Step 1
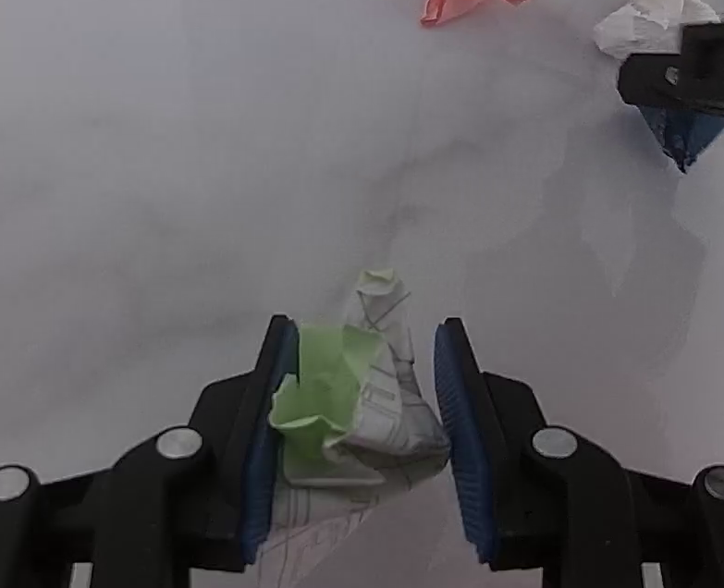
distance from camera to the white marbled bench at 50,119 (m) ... 0.152
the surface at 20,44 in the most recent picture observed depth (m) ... 0.158
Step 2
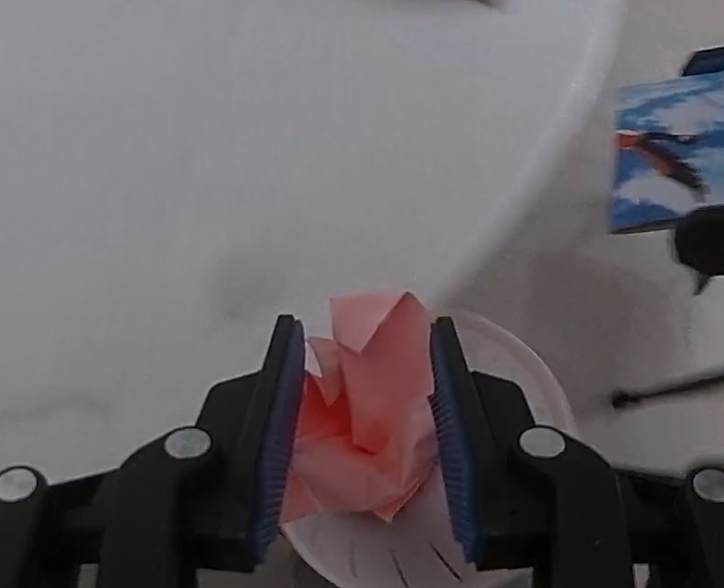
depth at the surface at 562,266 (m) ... 1.084
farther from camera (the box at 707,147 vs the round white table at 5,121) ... round white table
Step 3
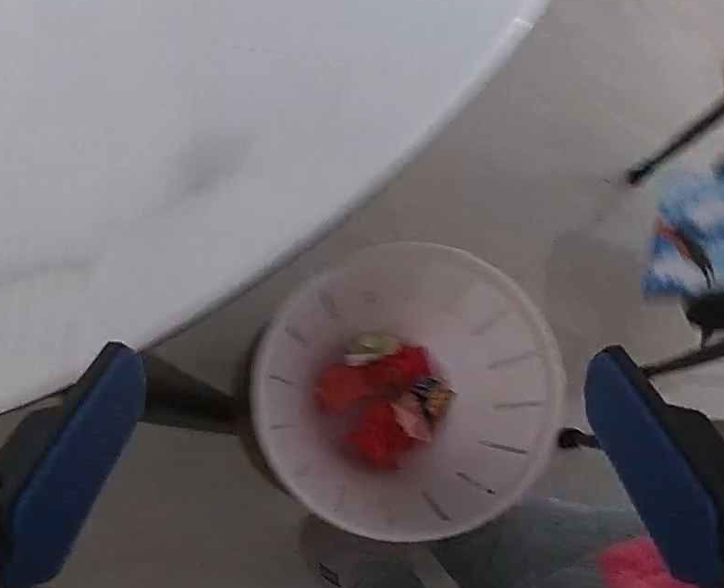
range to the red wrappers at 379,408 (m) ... 0.685
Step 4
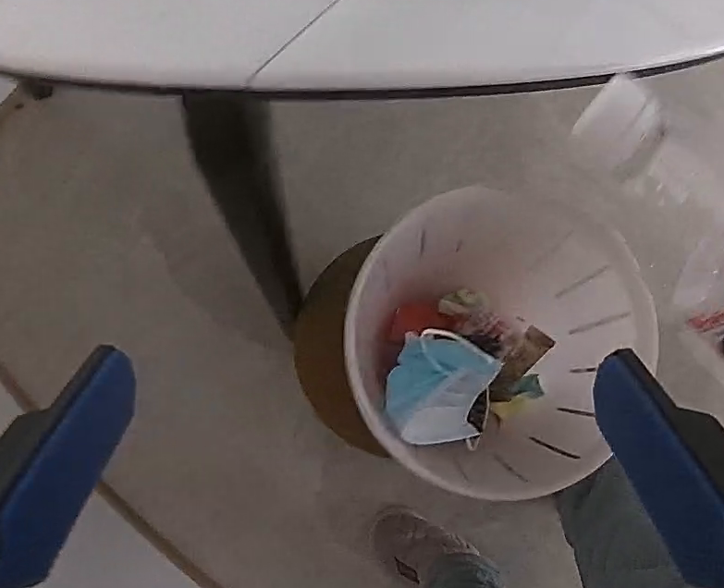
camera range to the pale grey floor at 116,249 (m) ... 0.979
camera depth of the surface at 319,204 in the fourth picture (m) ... 1.019
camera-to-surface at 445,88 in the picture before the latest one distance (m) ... 0.270
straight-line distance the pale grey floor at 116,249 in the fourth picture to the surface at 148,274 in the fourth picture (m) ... 0.082
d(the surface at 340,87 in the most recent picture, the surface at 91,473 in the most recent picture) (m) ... 0.189
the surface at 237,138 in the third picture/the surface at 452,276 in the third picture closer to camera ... surface at 237,138 in the third picture
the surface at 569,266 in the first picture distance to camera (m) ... 0.168
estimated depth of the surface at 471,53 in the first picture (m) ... 0.189
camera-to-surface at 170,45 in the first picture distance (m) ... 0.168
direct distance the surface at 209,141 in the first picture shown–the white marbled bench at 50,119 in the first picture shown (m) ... 0.054
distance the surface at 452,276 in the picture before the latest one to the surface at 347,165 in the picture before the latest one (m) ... 0.276
